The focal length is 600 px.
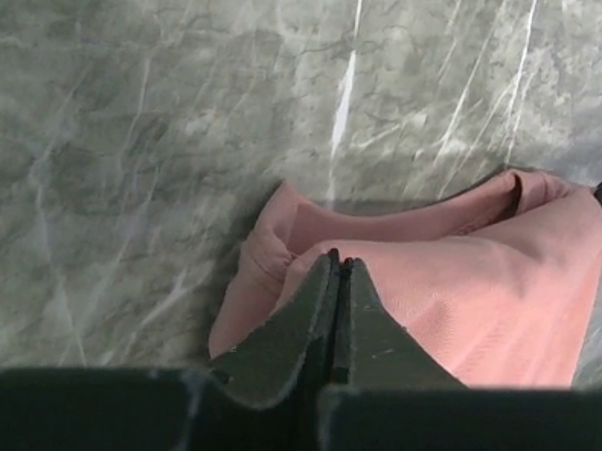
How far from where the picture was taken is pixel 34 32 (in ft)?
0.423

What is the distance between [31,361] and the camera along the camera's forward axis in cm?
16.3

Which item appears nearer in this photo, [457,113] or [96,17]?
[96,17]

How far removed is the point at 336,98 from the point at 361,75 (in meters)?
0.012

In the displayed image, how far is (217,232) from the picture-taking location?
0.596ft

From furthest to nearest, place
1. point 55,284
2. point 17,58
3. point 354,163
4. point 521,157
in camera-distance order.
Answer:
1. point 521,157
2. point 354,163
3. point 55,284
4. point 17,58

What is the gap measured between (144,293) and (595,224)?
19.7cm

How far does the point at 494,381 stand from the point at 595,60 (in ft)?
0.558

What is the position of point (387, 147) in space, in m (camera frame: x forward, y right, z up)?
(0.212, 0.031, 0.028)

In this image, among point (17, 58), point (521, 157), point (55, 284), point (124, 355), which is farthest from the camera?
point (521, 157)

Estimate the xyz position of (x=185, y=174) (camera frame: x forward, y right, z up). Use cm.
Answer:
(16.6, -3.1, 1.4)

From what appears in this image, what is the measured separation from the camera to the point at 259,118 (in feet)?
0.567

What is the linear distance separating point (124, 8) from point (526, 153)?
7.99 inches

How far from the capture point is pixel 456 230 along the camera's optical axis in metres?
0.249

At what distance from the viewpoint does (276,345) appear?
91mm

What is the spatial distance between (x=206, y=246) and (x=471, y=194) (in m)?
0.125

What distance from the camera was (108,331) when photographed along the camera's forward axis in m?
0.174

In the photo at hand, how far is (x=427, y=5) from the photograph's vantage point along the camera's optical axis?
0.194 meters

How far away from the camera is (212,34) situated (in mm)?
153

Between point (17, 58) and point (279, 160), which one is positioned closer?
point (17, 58)

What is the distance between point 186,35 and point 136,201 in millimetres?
45

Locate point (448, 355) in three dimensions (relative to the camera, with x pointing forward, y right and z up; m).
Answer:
(0.196, 0.049, -0.043)

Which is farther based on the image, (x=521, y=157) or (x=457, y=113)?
(x=521, y=157)
